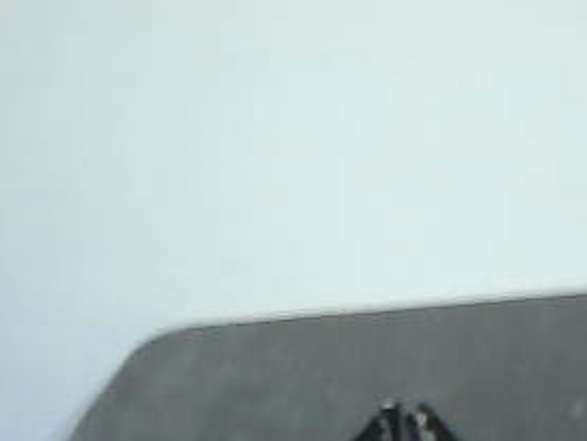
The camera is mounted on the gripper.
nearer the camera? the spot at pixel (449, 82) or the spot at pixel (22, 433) the spot at pixel (449, 82)
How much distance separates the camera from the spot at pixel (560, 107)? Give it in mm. 756 mm
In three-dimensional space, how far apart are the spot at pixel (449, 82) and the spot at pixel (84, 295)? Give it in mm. 364 mm
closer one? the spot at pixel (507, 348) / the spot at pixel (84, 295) the spot at pixel (507, 348)
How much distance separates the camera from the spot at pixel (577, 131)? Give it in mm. 762 mm
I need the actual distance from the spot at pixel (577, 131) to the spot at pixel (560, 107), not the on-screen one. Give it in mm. 25 mm
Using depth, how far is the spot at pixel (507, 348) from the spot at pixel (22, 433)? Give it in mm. 457 mm
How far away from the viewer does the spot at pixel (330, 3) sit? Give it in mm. 745 mm
